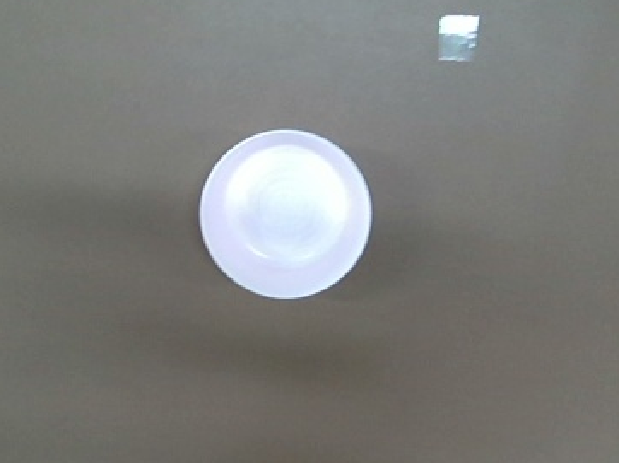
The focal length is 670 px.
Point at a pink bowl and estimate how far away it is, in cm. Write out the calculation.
Pixel: (286, 214)
Endpoints: (199, 215), (371, 215)
Size in the image = 371 - 199 = 172 px
Physical size ~ 12.6 cm
Depth = focal length * physical size / size in the image = 670 * 12.6 / 172 = 49.1 cm
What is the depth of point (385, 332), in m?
0.547
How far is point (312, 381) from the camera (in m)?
0.561
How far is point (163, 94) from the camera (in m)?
0.483
